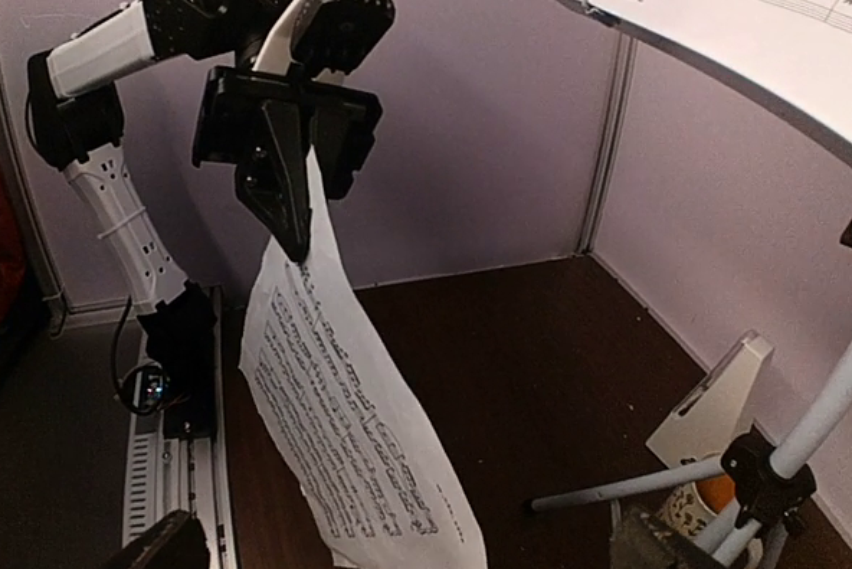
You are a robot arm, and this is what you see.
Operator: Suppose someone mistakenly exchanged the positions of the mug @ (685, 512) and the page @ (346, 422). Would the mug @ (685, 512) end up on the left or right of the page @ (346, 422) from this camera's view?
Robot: Left
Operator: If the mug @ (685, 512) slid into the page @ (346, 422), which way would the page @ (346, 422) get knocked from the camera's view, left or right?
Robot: Left
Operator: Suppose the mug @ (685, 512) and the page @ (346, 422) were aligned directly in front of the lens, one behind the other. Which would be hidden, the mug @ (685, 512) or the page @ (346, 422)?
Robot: The mug
